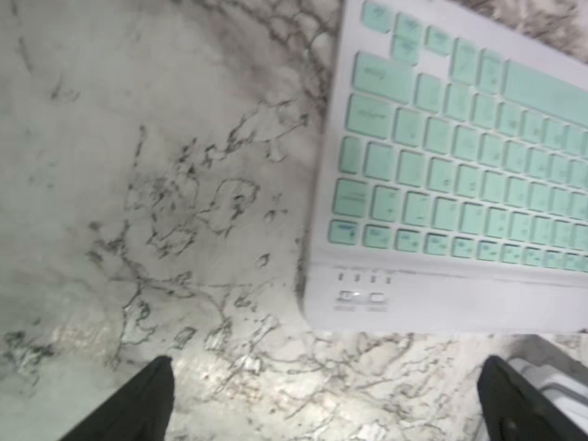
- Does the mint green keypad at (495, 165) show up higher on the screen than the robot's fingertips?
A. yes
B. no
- A.
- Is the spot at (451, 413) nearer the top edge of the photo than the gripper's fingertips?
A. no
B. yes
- A.
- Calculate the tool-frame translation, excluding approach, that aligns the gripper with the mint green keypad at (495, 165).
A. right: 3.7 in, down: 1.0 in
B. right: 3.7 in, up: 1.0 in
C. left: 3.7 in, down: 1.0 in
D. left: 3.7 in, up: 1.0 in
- B.
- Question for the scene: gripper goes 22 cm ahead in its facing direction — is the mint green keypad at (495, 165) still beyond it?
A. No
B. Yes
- A.
